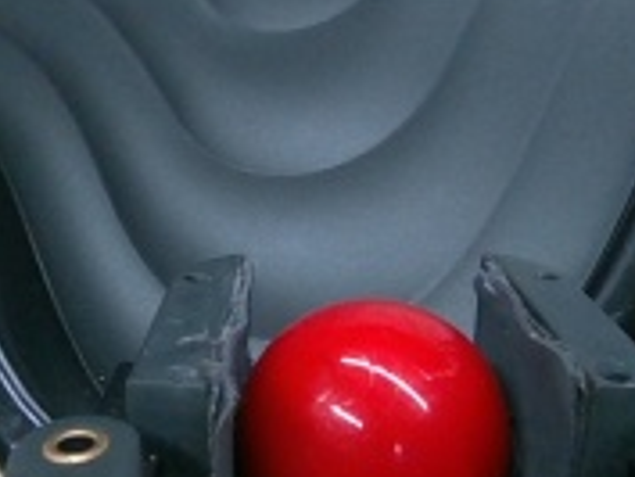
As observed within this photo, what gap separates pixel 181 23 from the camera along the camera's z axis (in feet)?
0.602

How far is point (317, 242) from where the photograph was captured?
0.544 ft

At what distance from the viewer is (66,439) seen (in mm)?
70

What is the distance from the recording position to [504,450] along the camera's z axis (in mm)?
89

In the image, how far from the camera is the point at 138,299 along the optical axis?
0.170m

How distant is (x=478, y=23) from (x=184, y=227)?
0.076m

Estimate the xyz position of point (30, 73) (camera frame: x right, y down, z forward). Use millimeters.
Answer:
(-69, -40, 188)

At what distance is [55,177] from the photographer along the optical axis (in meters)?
0.178

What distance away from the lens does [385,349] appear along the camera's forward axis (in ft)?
0.294

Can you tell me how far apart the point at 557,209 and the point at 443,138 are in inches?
1.10

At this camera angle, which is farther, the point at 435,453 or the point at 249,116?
the point at 249,116

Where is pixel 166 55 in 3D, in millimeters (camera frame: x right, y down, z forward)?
(-35, -43, 183)

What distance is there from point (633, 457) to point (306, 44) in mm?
123

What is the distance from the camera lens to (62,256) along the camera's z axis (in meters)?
0.174

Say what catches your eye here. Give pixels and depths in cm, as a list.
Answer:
- red ball knob (374, 439): 8.3 cm

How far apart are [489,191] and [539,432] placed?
8.0 centimetres

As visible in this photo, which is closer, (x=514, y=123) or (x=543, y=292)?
(x=543, y=292)

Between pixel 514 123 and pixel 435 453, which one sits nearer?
pixel 435 453
